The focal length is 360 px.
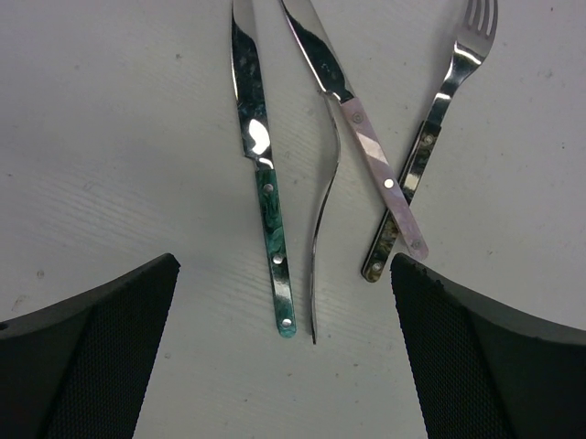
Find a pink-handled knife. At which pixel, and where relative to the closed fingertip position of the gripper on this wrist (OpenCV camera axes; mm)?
(375, 165), offset (57, -61, 79)

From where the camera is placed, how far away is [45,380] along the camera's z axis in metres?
0.08

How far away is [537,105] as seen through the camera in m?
0.26

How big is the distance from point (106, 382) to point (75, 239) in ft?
0.47

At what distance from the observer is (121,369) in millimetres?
106

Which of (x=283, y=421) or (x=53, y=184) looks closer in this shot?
(x=53, y=184)

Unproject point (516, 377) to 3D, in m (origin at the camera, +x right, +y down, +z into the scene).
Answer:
(0.039, 0.028, 0.063)

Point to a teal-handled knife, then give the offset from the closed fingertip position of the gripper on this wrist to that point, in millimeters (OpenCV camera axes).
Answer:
(267,198), offset (-11, -40, 77)

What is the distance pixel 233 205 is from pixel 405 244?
124 millimetres

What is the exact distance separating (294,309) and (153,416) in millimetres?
122

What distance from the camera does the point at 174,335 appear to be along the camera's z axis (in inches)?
9.28

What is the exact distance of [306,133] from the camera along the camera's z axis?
22.9cm

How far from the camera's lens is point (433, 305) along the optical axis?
0.338 ft

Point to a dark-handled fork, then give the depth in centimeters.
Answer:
(438, 119), 23.5 centimeters

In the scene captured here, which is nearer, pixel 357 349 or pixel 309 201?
pixel 309 201

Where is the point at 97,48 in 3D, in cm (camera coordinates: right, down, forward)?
(-11.3, -9.8, 19.8)

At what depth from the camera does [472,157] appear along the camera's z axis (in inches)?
10.03

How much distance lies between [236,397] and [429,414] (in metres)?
0.18

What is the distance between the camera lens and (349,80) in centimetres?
22.8

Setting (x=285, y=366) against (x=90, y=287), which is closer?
(x=90, y=287)
